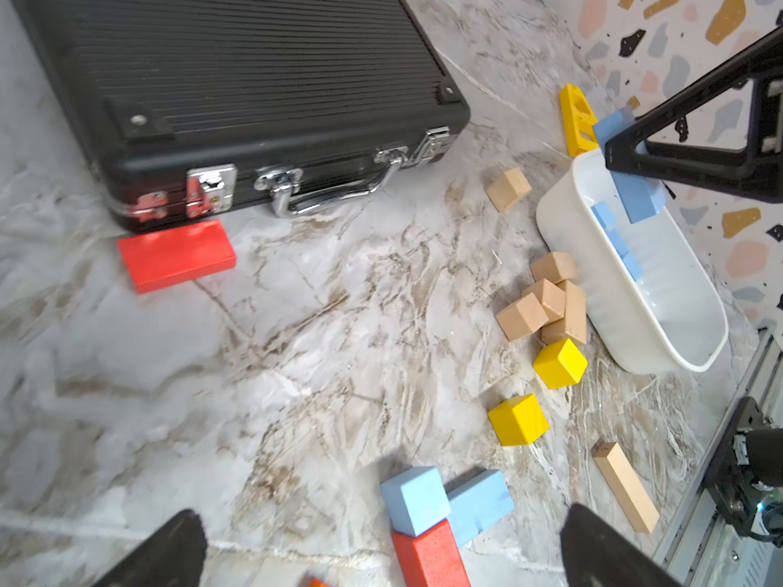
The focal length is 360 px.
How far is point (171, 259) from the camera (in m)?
0.223
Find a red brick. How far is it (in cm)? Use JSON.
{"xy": [429, 554], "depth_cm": 21.8}
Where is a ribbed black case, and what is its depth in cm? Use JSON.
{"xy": [251, 79], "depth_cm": 23.3}
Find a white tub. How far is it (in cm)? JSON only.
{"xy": [656, 332], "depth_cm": 34.5}
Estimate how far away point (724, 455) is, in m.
0.427
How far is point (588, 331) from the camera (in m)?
0.404
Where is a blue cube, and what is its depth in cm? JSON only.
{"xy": [414, 491], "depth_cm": 22.6}
